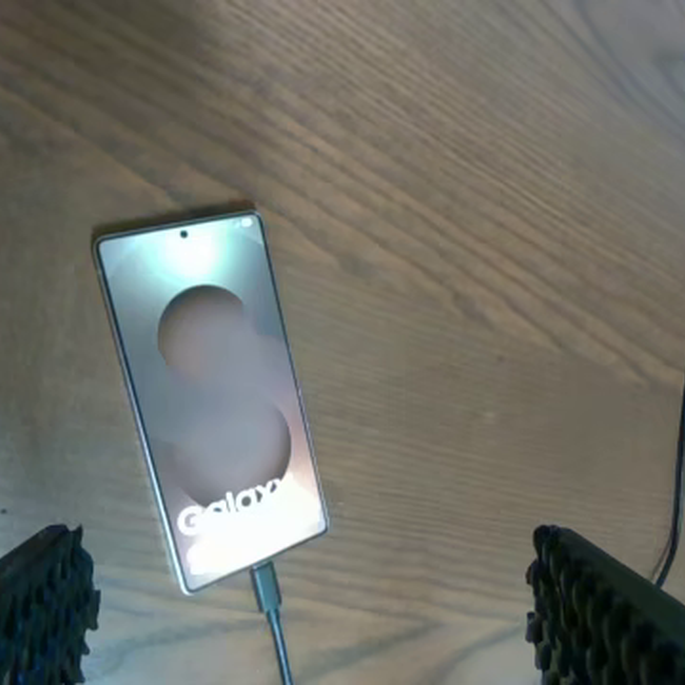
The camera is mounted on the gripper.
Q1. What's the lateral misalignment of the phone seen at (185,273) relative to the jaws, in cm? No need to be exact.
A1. Left 6 cm.

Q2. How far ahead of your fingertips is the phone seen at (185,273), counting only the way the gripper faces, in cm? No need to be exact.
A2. 19 cm.

